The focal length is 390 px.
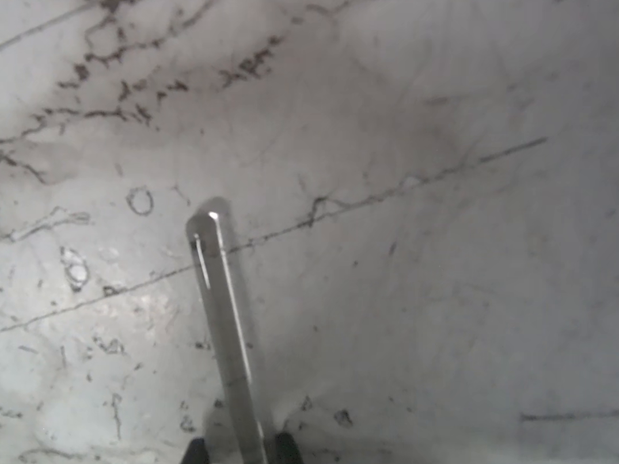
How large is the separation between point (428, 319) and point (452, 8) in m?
0.05

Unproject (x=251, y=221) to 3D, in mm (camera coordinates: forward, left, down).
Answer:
(78, 12, -2)

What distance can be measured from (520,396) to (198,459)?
0.07 meters

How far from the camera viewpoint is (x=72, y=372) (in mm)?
85

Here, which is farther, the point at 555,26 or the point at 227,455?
the point at 227,455

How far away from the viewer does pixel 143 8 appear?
0.213 feet

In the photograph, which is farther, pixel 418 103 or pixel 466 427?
pixel 466 427

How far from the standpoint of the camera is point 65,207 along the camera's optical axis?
0.241 ft

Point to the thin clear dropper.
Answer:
(225,299)

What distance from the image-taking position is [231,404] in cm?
9.0

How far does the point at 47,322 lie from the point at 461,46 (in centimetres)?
9.9

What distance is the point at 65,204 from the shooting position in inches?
2.89

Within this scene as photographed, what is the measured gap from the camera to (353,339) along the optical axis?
8.7cm

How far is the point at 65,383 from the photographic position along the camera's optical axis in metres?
0.09

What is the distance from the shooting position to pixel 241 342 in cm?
8.5

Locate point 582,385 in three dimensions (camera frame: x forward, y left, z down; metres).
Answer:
(0.094, -0.055, 0.030)

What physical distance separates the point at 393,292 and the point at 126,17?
0.07m
